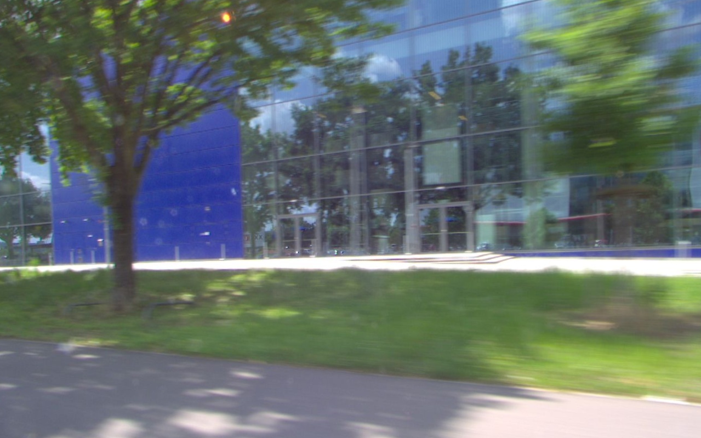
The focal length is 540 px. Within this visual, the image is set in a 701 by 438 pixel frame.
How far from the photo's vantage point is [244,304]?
1161cm

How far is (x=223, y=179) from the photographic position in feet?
102

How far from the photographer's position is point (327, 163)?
41364 mm

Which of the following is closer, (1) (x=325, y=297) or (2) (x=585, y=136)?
(2) (x=585, y=136)

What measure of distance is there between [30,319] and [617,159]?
1182cm

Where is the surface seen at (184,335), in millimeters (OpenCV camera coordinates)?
(-2492, 1676, 7892)

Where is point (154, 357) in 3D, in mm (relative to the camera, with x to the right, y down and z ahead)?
(-2663, 1811, 7127)

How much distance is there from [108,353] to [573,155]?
7218 millimetres

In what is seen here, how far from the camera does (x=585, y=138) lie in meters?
7.54

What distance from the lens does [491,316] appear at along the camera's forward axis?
8.10 metres

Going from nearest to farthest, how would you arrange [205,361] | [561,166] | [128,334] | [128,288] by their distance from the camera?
[205,361]
[561,166]
[128,334]
[128,288]

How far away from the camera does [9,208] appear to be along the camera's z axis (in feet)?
198

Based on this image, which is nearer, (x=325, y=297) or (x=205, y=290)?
(x=325, y=297)

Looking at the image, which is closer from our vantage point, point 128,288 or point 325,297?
point 325,297

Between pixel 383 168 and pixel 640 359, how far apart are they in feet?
123

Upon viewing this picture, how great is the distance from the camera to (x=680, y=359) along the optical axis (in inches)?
215

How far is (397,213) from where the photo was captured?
4493cm

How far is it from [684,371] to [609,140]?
339 centimetres

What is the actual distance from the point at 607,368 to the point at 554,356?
50 centimetres

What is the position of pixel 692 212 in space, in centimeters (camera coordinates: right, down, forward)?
(1309, -19, 2105)

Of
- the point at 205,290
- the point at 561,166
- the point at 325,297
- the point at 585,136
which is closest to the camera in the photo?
the point at 585,136

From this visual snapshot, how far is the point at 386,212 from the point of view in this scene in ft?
161

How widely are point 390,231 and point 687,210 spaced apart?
2603 cm
